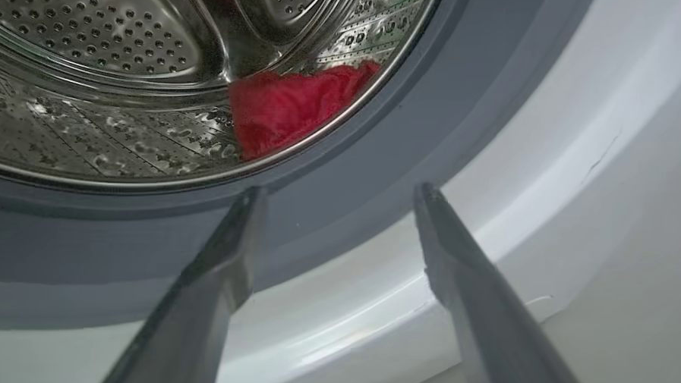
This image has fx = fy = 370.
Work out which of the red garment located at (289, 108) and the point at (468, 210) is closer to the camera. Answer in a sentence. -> When the red garment located at (289, 108) and the point at (468, 210) are compared by distance to the camera, the closer is the point at (468, 210).
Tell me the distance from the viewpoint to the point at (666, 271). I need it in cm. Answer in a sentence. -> The point at (666, 271) lies at roughly 50.5 centimetres from the camera.
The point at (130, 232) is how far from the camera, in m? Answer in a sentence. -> The distance between the lens and the point at (130, 232) is 0.200 metres.
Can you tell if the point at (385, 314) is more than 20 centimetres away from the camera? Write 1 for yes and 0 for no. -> 1
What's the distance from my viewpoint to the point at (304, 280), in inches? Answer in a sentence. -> The camera sees the point at (304, 280) at a depth of 9.0 inches.
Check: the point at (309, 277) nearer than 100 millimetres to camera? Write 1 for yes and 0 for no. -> 0
